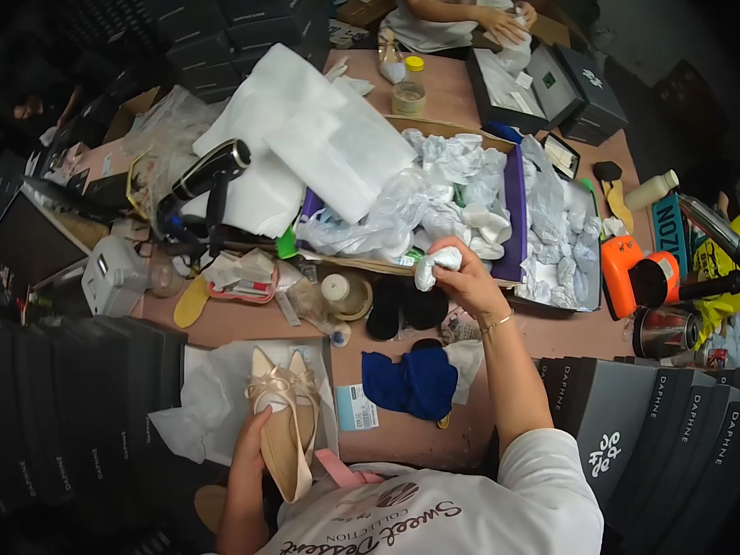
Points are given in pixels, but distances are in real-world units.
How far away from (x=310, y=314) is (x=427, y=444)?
0.386 m

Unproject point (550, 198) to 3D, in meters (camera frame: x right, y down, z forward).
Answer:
(0.387, -0.170, 0.501)

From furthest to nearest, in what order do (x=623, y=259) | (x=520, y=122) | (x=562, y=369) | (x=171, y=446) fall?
(x=520, y=122) → (x=623, y=259) → (x=171, y=446) → (x=562, y=369)

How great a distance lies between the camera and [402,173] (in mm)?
522

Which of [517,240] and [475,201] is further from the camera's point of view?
[475,201]

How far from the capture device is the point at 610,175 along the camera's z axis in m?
0.617

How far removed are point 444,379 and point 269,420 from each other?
33.3cm

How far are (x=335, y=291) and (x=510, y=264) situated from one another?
329 millimetres

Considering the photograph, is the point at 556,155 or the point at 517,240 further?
the point at 556,155

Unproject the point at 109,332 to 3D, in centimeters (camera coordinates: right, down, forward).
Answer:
(-50.2, 10.5, 36.8)

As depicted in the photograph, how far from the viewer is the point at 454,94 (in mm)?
694

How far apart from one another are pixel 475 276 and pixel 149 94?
1882 millimetres

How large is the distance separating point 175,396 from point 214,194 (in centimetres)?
48.8

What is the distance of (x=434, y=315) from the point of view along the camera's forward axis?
23.12 inches

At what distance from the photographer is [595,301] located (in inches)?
19.76

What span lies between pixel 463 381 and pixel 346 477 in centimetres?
30.0

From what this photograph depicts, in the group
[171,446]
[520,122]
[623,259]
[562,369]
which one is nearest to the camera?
[562,369]

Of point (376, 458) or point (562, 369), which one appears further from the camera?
point (376, 458)

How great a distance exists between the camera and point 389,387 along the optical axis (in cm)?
53.4

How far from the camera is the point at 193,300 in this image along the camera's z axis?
0.592 m

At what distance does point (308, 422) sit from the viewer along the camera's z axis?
0.513 meters

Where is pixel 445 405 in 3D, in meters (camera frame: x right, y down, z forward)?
(0.152, 0.253, 0.512)

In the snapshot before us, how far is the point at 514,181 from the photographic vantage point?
50.0 cm
